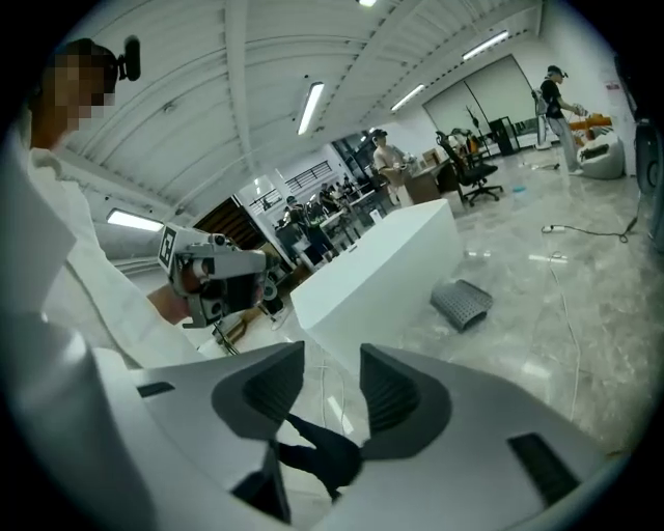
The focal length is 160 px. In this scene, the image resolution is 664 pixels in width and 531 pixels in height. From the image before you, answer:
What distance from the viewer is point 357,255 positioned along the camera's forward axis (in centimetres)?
121.5

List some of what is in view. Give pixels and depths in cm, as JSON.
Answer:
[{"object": "mat", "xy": [462, 302], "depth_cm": 83.5}]

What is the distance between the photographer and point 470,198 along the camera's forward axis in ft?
6.305

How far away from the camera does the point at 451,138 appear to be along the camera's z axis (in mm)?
2502

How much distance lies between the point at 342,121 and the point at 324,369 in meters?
5.199

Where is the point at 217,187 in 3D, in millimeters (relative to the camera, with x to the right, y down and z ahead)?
(-2505, -1670, 2664)

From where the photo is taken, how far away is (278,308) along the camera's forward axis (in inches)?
103.03

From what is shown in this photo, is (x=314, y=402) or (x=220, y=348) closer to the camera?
(x=314, y=402)

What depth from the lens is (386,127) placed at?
4.663 meters

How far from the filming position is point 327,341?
2.586 ft

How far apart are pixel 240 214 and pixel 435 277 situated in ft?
14.135

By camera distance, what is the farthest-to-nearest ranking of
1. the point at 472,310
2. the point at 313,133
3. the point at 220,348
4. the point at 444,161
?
1. the point at 313,133
2. the point at 220,348
3. the point at 444,161
4. the point at 472,310

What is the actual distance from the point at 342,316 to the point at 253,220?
372.0 cm

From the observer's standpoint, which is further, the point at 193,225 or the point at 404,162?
the point at 193,225

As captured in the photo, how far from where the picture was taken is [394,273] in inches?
35.47

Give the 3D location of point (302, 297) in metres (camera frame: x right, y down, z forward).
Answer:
(-0.240, 0.241, 1.140)

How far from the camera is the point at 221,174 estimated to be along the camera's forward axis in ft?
7.900

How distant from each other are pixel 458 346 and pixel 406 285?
19.17 inches
